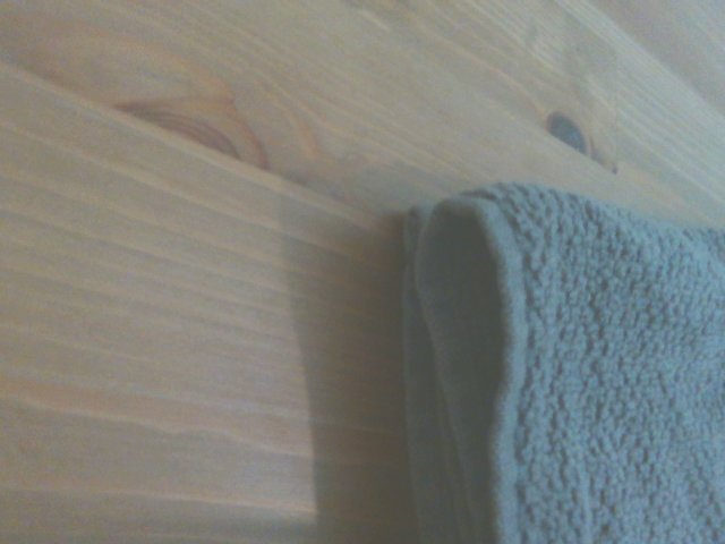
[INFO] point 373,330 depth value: 0.15m
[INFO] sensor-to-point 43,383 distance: 0.11m
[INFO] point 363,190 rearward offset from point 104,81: 0.03m
